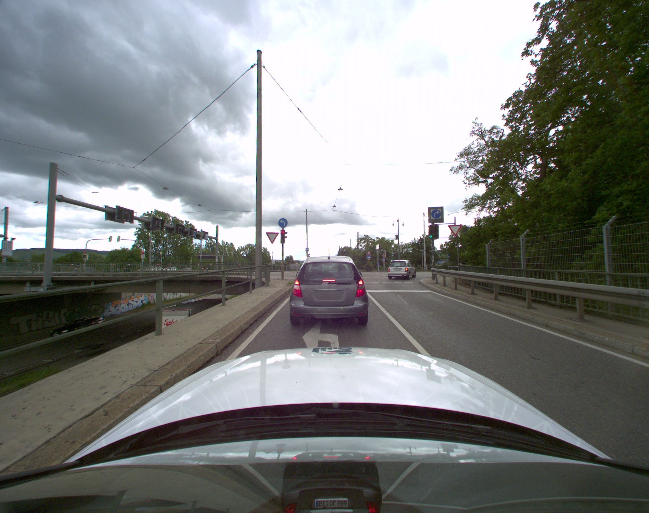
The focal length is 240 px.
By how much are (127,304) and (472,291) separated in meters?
51.7

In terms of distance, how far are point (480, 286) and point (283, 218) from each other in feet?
37.1

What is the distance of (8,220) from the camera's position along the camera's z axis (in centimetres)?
3900

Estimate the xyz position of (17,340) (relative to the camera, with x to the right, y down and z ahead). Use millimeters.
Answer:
(-32571, 8821, 25399)

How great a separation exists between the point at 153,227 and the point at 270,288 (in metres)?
22.9

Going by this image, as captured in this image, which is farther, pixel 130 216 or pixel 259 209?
pixel 130 216

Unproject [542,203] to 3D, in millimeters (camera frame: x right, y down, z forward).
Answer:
(8420, -2012, 9565)

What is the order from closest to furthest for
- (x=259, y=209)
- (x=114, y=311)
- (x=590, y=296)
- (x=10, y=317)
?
(x=590, y=296) → (x=259, y=209) → (x=10, y=317) → (x=114, y=311)

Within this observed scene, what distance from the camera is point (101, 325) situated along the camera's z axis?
29.8 metres

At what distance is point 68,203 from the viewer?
17.9 meters

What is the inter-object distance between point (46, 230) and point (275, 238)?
1587 centimetres

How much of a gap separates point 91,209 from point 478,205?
31391 millimetres

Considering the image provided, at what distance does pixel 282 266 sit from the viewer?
38576 millimetres

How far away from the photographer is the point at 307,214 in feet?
154

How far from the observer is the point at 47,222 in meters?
16.7

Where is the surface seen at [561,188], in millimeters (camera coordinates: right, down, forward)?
(8411, -2363, 8791)

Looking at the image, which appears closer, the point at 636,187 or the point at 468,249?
the point at 636,187

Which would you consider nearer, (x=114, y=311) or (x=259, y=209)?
(x=259, y=209)

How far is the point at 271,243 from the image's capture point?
15.0m

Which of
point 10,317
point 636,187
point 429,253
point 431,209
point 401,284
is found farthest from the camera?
point 429,253

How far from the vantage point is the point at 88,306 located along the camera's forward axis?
3401cm

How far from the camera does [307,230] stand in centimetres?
4671

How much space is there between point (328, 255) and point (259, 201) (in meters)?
7.09
